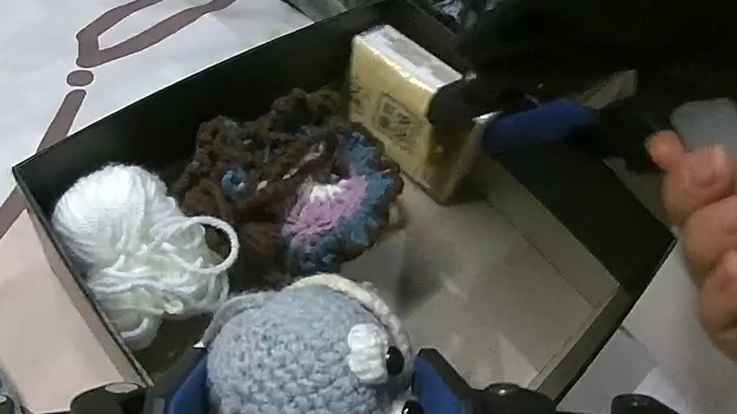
Query: The white yarn would linger in the frame longest under a pan in which direction, left or right?
Result: Left
Query: From the camera's perspective, is 'to the right of the white yarn' a wrong description of where the grey crochet mouse is?
Result: No
Query: Under the rule 'ignore the white yarn unless it is the farther of it and the grey crochet mouse from the lens', is the white yarn ignored?
Result: No
